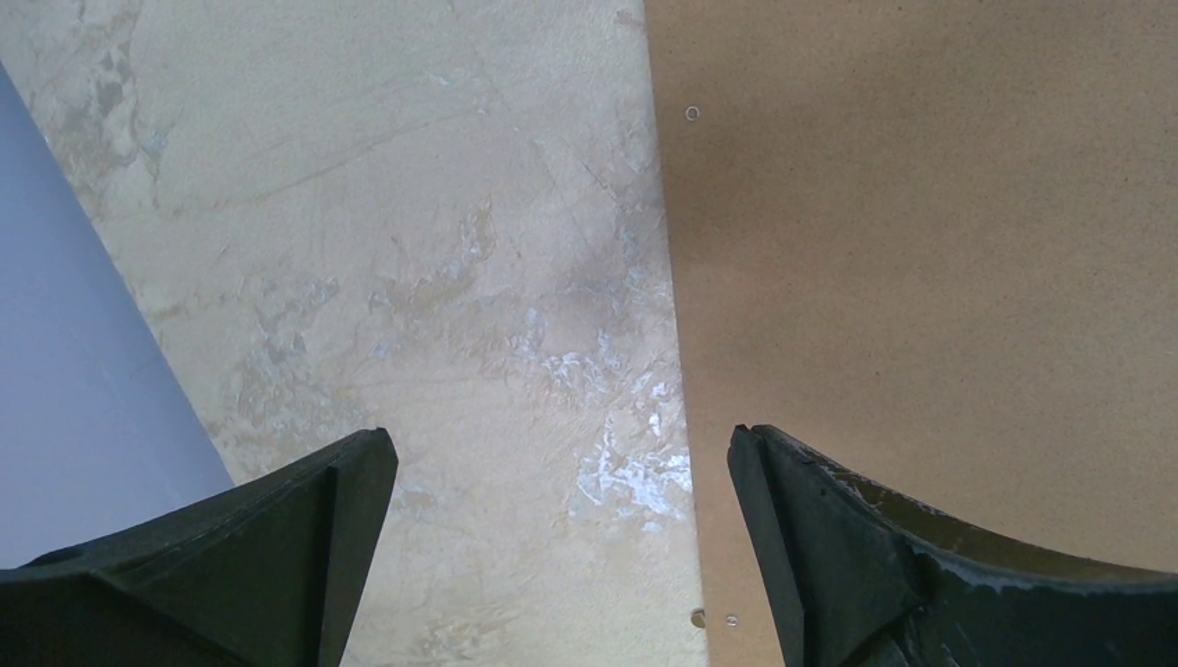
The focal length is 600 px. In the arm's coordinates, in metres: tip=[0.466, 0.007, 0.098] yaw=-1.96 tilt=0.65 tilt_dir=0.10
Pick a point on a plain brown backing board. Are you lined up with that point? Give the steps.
Plain brown backing board: pixel (921, 160)
Spot straight below the gripper: (647, 353)
Gap right in the picture ≈ 0.082 m
Gap up in the picture ≈ 0.069 m
Picture right, in the arm's axes = (cos(yaw), sin(yaw)) = (cos(-1.96), sin(-1.96)) = (-0.379, -0.925)
Picture up, in the arm's axes = (-sin(yaw), cos(yaw)) = (0.925, -0.379)
Move = gap right × picture right + gap up × picture up = 0.082 × (-0.379, -0.925) + 0.069 × (0.925, -0.379) = (0.033, -0.102) m
Target = tip + move = (0.466, 0.007) + (0.033, -0.102) = (0.499, -0.095) m
Distance to move = √(0.033² + (-0.102)²) = 0.107 m
Lined up (within 0.02 m)? 0.107 ≥ 0.02, so no
